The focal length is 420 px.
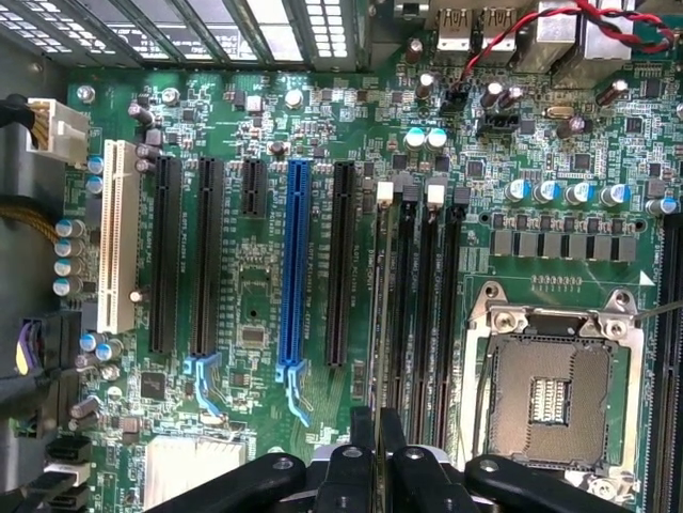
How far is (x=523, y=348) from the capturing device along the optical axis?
0.185 m

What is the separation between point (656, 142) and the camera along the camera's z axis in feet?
0.593

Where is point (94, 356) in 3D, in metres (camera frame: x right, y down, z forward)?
(-0.115, 0.044, 0.194)

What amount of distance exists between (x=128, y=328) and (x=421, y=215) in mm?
144

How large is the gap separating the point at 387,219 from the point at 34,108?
0.513 ft

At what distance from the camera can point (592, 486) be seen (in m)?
0.182

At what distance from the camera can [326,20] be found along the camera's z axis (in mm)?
150

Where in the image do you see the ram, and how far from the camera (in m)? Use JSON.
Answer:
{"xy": [379, 310], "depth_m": 0.190}

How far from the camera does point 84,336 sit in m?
0.194

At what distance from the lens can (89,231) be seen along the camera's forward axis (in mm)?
198

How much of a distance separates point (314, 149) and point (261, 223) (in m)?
0.042

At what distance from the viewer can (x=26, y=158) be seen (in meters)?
0.188

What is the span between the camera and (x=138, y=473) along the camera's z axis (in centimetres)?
20.2

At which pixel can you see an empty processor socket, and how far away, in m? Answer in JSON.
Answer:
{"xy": [556, 386], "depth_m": 0.185}

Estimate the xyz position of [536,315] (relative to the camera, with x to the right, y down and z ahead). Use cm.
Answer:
(8.7, 2.4, 18.5)

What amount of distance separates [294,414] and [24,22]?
0.196m
